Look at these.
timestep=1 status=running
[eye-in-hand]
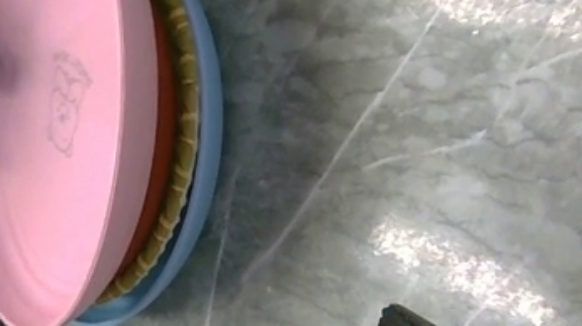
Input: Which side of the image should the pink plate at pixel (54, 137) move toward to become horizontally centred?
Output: right
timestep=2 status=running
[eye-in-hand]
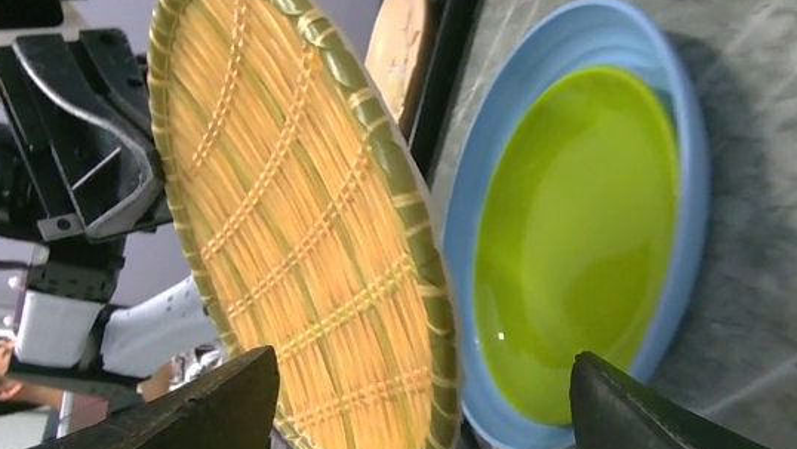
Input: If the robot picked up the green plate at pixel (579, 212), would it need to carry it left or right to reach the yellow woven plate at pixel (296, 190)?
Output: left
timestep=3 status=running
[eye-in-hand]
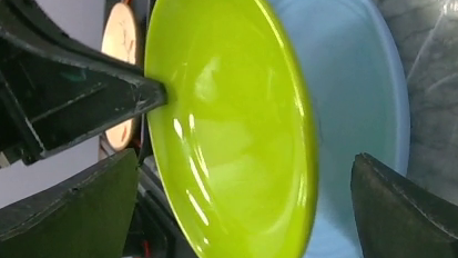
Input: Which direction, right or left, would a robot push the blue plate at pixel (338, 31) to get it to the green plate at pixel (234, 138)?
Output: left
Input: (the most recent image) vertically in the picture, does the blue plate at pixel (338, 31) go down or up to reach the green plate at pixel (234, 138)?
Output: down
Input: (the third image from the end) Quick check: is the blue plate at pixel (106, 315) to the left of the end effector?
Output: yes
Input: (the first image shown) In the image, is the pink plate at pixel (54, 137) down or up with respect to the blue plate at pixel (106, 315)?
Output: up
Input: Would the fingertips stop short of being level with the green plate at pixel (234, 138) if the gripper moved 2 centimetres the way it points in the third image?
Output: yes
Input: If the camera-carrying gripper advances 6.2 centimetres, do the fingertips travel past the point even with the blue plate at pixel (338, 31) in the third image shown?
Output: no
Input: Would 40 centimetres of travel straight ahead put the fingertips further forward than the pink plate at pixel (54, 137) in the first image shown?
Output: yes
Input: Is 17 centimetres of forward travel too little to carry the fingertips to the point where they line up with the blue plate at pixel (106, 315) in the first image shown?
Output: no
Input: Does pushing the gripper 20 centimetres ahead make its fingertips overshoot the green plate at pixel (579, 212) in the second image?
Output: yes
